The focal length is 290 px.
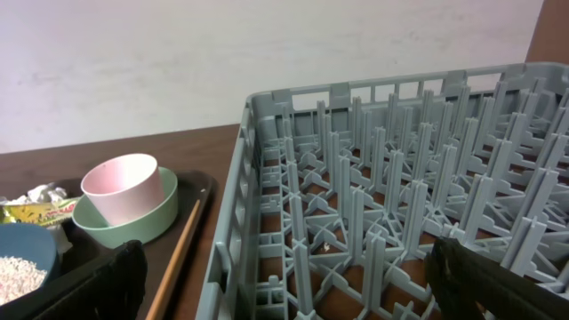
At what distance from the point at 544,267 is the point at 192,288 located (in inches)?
12.38

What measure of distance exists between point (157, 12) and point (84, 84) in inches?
8.17

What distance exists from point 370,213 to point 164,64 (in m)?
0.463

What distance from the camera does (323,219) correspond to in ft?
1.040

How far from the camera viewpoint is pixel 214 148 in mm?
533

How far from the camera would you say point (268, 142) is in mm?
485

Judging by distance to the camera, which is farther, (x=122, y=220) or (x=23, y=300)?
(x=122, y=220)

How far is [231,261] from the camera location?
7.92 inches

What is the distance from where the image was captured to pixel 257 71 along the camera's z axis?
1.851 ft

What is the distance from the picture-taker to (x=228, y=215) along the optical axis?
0.715 ft

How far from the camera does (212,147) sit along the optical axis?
1.763ft

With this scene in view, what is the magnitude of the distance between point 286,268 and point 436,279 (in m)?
0.201

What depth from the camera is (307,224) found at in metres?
0.316

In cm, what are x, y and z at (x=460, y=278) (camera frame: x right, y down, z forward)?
(4.6, 3.1, 7.4)

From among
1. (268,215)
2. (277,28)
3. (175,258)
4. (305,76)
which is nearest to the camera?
(175,258)

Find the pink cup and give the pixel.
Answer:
[125, 188]

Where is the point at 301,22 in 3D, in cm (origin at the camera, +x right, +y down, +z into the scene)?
(3.6, -24.9, 52.5)

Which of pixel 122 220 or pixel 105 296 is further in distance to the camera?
pixel 122 220
